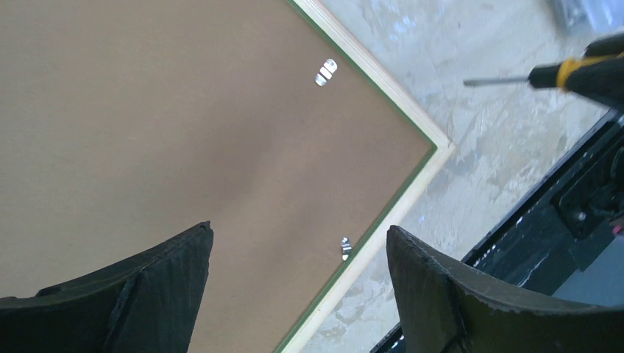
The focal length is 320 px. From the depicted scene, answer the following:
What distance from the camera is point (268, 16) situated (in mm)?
238

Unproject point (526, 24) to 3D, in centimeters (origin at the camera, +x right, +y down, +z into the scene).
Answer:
(21.0, -15.5, 31.3)

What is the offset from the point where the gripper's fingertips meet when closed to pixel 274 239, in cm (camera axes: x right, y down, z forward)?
(-2.7, 2.6, 11.5)

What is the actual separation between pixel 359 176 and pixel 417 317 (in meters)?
0.178

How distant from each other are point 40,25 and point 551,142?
464 mm

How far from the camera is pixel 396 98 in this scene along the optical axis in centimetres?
26.6

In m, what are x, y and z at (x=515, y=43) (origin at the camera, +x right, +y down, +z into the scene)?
(0.199, -0.136, 0.313)

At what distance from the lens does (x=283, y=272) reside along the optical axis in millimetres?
270

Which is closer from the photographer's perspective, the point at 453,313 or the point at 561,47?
the point at 453,313

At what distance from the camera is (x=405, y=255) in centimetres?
11.9

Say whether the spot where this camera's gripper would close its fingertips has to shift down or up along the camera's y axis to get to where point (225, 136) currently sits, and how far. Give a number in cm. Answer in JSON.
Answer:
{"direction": "up", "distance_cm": 5.7}

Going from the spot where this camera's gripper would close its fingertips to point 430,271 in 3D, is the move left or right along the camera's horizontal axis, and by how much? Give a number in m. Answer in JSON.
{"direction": "right", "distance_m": 0.042}

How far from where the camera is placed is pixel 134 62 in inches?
8.59

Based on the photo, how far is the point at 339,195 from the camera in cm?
27.4

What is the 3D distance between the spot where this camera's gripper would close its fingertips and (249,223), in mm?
117

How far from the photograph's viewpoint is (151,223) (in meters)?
0.235

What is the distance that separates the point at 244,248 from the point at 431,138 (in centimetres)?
18.7

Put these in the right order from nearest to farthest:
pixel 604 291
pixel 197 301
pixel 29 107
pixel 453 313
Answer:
pixel 453 313 < pixel 197 301 < pixel 29 107 < pixel 604 291

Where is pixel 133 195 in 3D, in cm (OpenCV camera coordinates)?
(-13.4, 1.2, 22.9)

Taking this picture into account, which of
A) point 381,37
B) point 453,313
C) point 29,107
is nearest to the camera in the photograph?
point 453,313

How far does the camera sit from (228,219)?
250 millimetres

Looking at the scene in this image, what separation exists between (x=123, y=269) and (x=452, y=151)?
0.908 feet

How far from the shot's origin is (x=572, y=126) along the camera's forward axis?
0.350m

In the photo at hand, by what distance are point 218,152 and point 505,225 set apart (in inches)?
12.13

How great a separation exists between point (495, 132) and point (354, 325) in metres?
0.241

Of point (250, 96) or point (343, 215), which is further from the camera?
point (343, 215)

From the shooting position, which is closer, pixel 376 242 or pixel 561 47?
pixel 376 242
